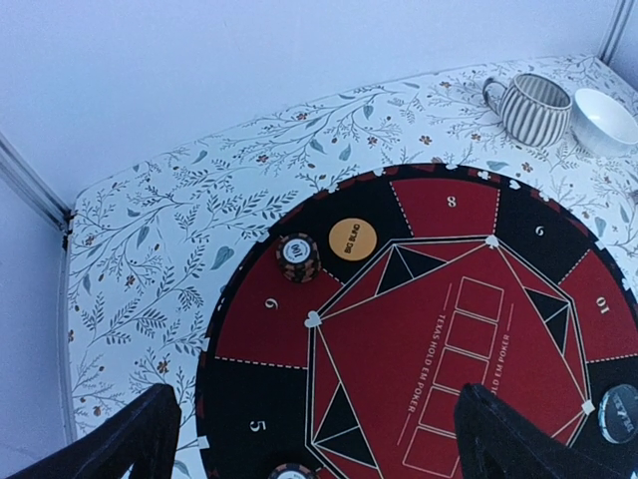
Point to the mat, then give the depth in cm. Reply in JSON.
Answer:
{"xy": [470, 329], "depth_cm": 28.4}

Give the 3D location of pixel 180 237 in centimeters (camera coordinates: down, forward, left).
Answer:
(0.2, 37.3, 15.6)

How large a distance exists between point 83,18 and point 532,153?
22.92 inches

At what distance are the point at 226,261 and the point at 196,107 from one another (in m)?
0.22

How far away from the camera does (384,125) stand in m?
0.43

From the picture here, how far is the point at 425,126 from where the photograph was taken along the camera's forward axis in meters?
0.43

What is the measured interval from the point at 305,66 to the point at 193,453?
1.544ft

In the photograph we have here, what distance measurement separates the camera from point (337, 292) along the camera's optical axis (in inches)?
12.51

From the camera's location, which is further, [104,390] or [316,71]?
[316,71]

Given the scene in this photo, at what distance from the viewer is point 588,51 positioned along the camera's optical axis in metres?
0.54

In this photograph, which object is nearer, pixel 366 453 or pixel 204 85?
pixel 366 453

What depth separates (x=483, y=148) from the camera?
0.40m

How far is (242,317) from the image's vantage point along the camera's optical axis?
0.31 metres

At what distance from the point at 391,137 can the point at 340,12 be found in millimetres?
179

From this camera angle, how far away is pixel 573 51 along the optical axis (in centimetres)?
52.9

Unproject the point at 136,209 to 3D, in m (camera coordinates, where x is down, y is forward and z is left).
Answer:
(-0.034, 0.404, 0.236)

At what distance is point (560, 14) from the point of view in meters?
0.44
